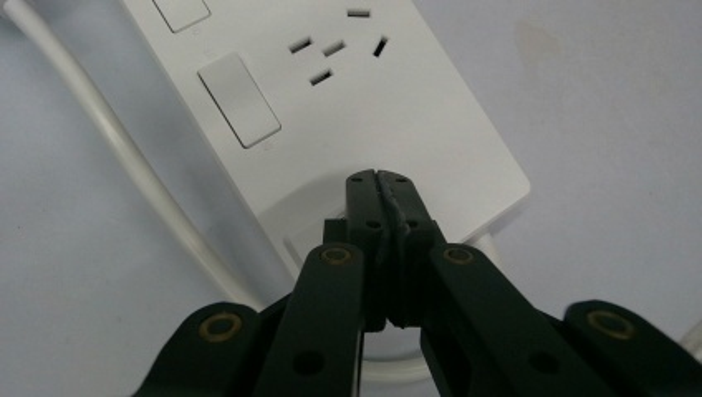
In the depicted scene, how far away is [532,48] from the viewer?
0.507ft

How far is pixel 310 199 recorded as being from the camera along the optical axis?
11.2 centimetres

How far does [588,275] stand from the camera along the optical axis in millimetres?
146

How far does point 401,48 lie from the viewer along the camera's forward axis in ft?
0.398

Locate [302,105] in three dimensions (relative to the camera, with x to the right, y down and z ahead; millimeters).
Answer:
(-16, -30, 116)

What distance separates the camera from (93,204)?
12.8 centimetres

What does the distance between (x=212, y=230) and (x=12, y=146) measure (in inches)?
3.01

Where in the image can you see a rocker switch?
[239,100]

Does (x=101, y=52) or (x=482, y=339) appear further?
(x=101, y=52)

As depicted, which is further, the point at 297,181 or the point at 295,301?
the point at 297,181

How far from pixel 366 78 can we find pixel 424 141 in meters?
0.028

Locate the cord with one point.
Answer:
(138, 169)

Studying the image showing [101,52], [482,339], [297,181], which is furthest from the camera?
[101,52]

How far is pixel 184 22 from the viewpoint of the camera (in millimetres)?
114

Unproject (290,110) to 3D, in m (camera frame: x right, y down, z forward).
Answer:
(-0.019, -0.028, 0.115)

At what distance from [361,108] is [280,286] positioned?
7.1 cm

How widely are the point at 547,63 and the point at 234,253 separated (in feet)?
0.499

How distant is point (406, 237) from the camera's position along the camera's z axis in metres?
0.076

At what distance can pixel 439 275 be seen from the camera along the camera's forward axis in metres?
0.069
